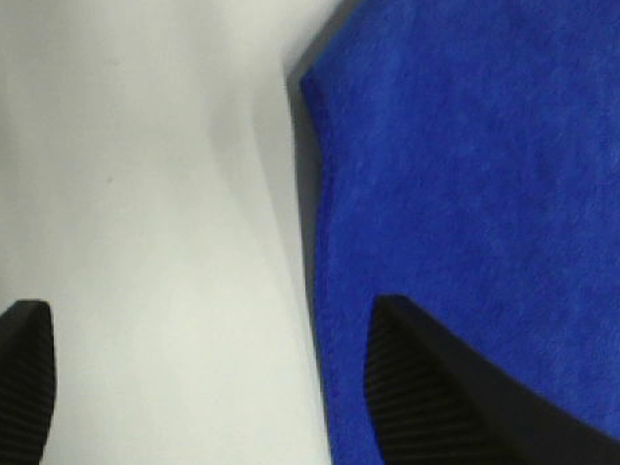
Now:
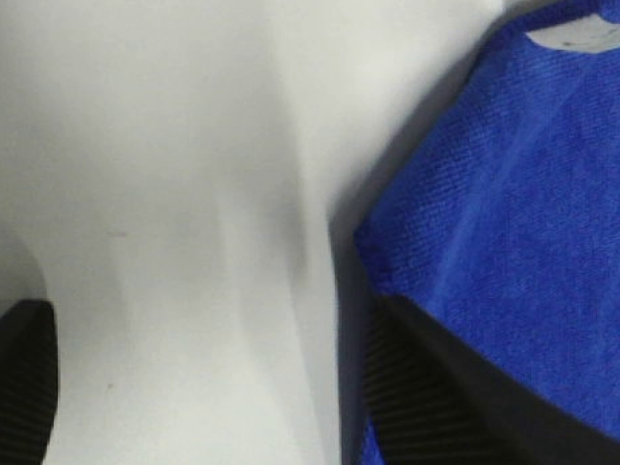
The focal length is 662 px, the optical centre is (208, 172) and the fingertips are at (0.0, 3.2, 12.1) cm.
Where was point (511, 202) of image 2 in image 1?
[453, 68]
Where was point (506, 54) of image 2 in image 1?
out of view
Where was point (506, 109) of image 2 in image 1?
out of view
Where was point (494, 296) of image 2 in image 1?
[441, 152]
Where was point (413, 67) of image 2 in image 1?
out of view
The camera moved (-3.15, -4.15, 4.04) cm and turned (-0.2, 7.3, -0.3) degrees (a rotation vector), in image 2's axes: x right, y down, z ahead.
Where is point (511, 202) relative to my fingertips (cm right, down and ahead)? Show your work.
Match in image 1: (453, 68)
Lens distortion: small
With the camera's turn undone = (453, 68) rotated by (0.2, -7.3, 0.3) degrees = (362, 71)
Shift in x = 362 − 511 = -149 px
Pixels from centre = 362 − 208 = 154 px
Depth = (focal length × move right − pixels from centre × move ahead) / shift = (662 × (-3.15) − 154 × 4.04) / (-149) = (-2085.3 − 622.16) / (-149) = -2707.46 / (-149) = 18.2 cm
Right of the camera = (x − centre x) × depth / focal length = (511 − 208) × 18.2 / 662 = 8.3 cm
Down from the camera = (y − centre y) × depth / focal length = (202 − 172) × 18.2 / 662 = 0.8 cm
Offset = (right, down, depth) − fingertips = (8.3, 0.8, 18.2) − (0.0, 3.2, 12.1) = (8.3, -2.4, 6.1) cm
Between the fingers? no
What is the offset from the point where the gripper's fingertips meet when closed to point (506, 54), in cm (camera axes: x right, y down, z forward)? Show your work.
Match in image 1: out of view, so can't triangulate
Depth ≈ 15.7 cm
Right of the camera = (x − centre x) × depth / focal length = (506 − 208) × 15.7 / 662 = 7.1 cm
Down from the camera = (y − centre y) × depth / focal length = (54 − 172) × 15.7 / 662 = -2.8 cm
Offset = (right, down, depth) − fingertips = (7.1, -2.8, 15.7) − (0.0, 3.2, 12.1) = (7.1, -6.0, 3.6) cm
Between the fingers? no
